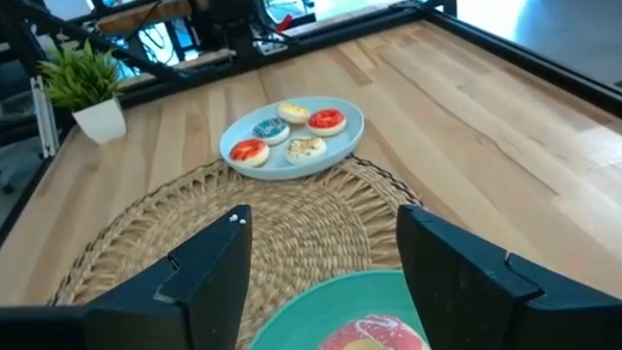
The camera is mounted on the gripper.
Depth of pixel (555, 185) from the viewer (millimetres)? No need to be exact. 368
Check if the small donuts seen at (270, 130) is closer to camera than pixel (289, 289). True or false? False.
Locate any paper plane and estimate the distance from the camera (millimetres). Paper plane not visible.
